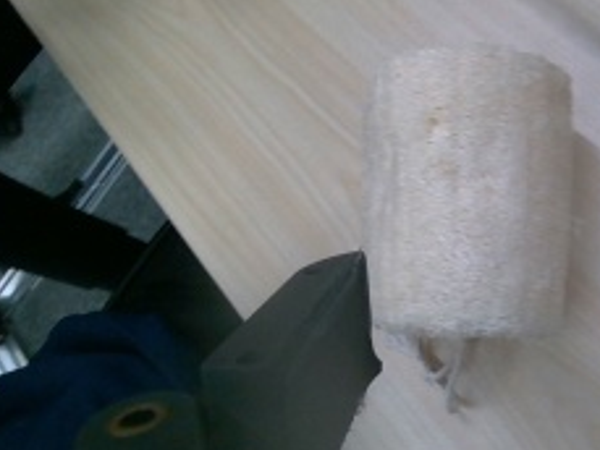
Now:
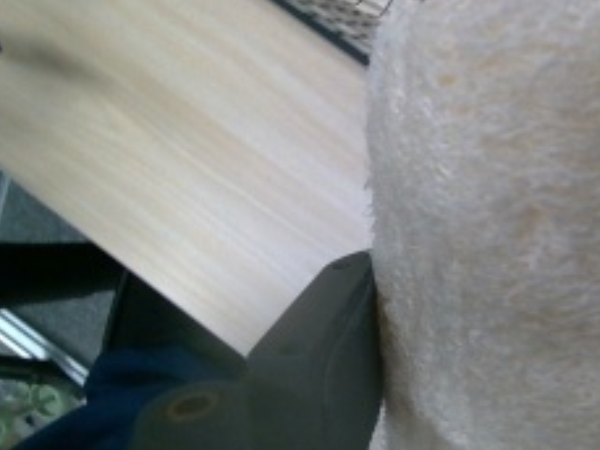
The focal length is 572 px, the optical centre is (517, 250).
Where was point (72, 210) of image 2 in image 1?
[100, 99]
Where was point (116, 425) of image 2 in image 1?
[40, 397]
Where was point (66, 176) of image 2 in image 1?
[112, 64]
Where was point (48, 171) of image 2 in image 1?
[96, 58]
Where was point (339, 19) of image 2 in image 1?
out of view
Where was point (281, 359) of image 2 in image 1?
on the gripper
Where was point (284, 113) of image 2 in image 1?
out of view
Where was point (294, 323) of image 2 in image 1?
on the gripper
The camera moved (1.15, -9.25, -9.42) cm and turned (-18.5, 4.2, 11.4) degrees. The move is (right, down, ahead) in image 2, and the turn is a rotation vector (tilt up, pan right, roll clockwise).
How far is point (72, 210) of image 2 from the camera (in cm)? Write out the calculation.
In image 1: (100, 99)
Lens distortion: too large to triangulate
Estimated depth ~ 33.4 cm
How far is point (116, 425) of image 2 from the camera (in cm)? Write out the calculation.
In image 1: (40, 397)
Lens distortion: small
With the camera's turn undone = (40, 397) rotated by (18.5, -4.2, -11.4) degrees = (16, 309)
Disparity in y = 309 - 425 = -116 px
Pixels from centre = 309 - 250 = 59 px
Depth = (focal length * move down - pixels from centre * move ahead) / disparity = (572 * (-9.25) - 59 * (-9.42)) / (-116) = (-5291 - (-555.78)) / (-116) = -4735.22 / (-116) = 40.8 cm
